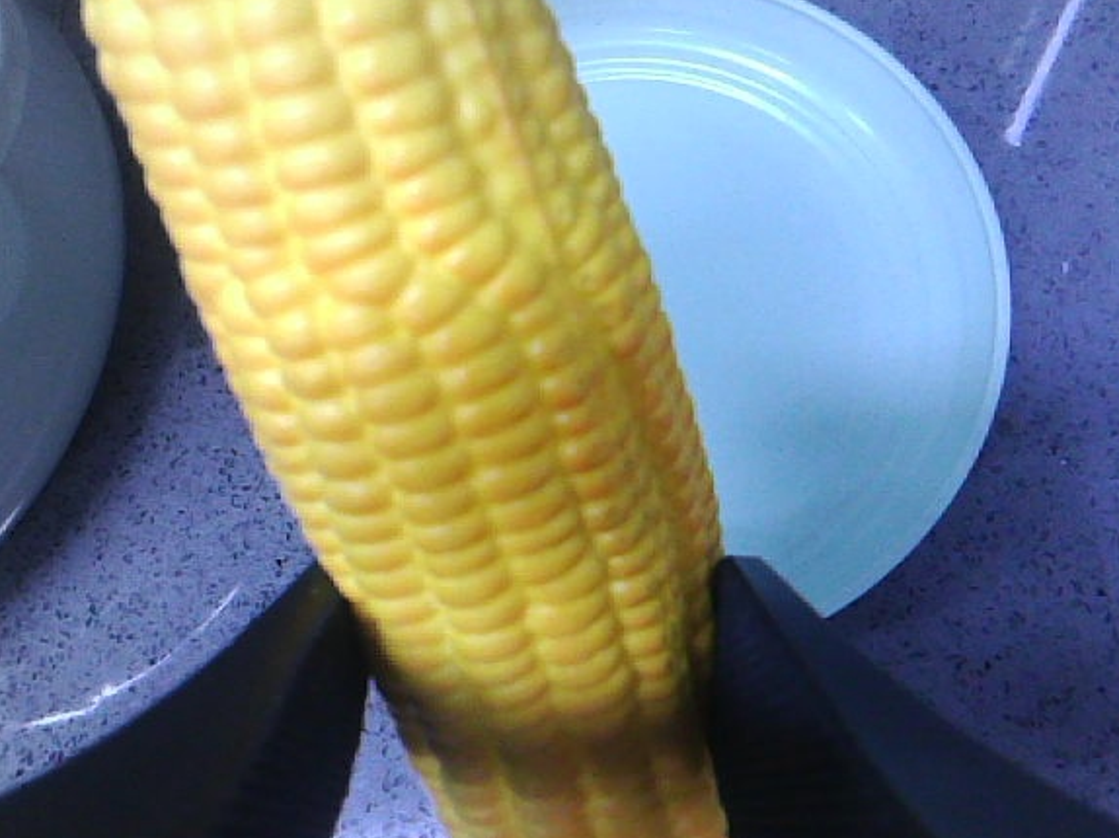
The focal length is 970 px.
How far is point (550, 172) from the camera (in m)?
0.091
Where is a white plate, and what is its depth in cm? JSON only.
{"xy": [811, 205], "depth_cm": 27.7}
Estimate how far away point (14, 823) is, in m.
0.063
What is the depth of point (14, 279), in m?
0.233
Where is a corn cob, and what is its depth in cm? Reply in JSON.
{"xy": [365, 141], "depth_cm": 8.3}
